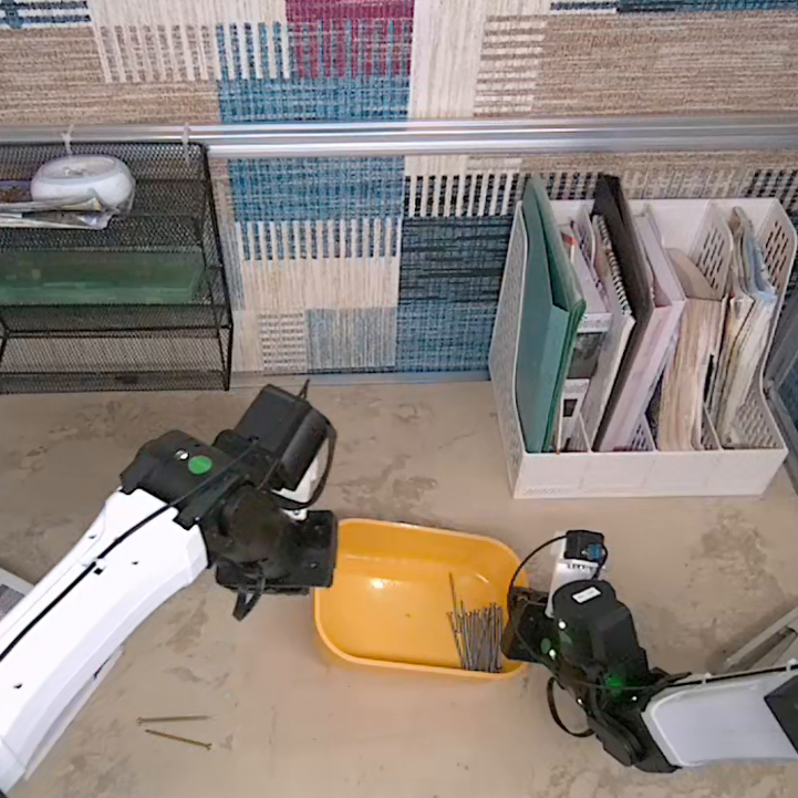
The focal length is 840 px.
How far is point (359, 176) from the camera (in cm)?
101.8
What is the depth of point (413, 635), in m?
0.95
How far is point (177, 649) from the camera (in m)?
0.96
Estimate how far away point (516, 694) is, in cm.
92.8
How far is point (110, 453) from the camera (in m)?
1.16
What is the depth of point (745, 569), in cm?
102.7
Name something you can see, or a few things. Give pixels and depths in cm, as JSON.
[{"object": "white file organizer box", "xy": [638, 345], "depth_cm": 90.5}, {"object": "black wire mesh shelf", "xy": [57, 267], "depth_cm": 107.7}, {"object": "green folder", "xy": [553, 302], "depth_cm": 86.3}, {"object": "white round object on shelf", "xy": [83, 177], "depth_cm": 90.1}]
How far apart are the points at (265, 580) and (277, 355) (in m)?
0.61
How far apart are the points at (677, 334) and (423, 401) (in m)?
0.36
